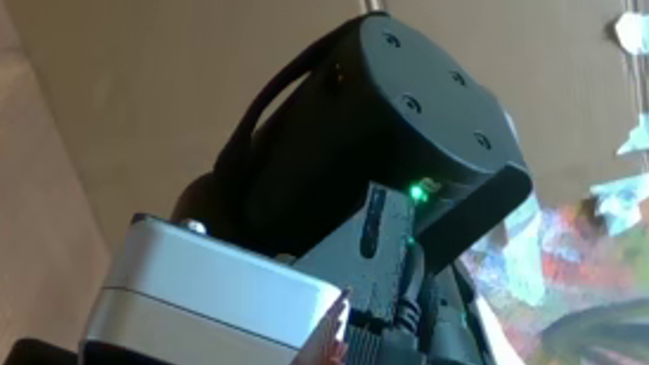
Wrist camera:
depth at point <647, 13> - 95.4 cm.
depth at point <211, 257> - 13.3 cm.
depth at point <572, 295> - 111.0 cm.
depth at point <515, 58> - 96.7 cm.
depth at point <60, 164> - 95.7 cm.
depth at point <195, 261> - 13.2 cm.
